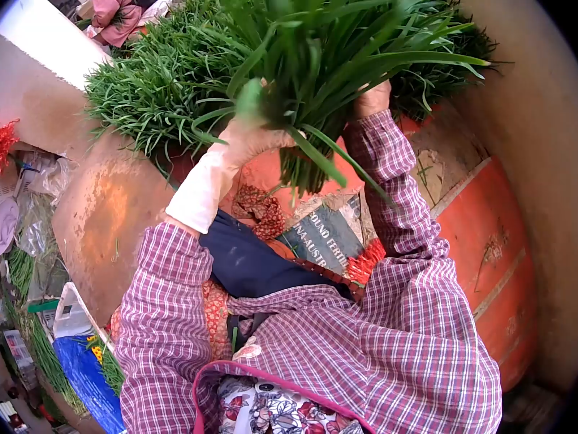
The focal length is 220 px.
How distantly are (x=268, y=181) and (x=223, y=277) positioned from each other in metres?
0.45

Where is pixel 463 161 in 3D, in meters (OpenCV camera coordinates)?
(0.777, -0.245, 0.737)

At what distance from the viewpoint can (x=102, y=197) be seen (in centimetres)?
41.7

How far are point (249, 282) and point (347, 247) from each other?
434mm

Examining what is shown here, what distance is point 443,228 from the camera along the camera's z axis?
71.7 cm

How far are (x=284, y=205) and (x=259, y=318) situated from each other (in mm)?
440

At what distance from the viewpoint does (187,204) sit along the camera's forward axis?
227 millimetres

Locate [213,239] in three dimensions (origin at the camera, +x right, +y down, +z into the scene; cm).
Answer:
(-15.3, 4.5, 43.2)

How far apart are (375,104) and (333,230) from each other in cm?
55.9

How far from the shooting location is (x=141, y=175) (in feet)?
1.39

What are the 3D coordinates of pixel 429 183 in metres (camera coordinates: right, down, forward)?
(0.550, -0.128, 0.735)

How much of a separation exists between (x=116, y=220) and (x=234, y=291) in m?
0.33

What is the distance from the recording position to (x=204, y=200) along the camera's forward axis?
0.762 ft

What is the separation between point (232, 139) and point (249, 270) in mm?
263

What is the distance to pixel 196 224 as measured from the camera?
233mm

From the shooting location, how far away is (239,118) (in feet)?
0.83

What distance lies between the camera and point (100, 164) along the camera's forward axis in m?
0.43

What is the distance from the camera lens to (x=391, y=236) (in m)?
0.32
